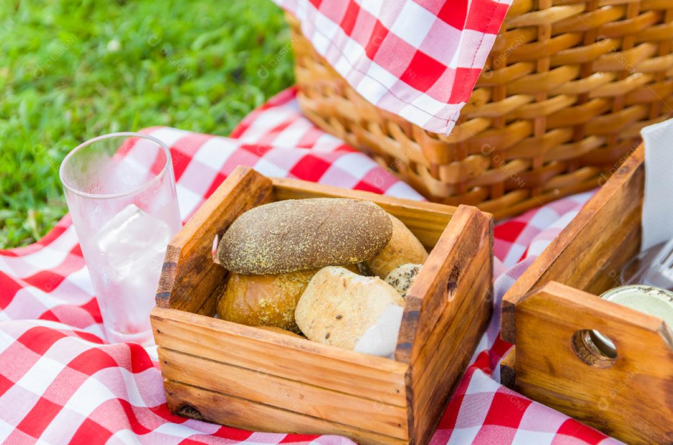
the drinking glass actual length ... 159 millimetres
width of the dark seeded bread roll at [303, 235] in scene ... 48 millimetres
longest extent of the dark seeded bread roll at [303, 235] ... 125 millimetres
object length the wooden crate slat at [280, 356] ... 172 millimetres
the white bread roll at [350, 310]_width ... 69 millimetres
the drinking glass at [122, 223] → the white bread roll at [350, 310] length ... 206 millimetres
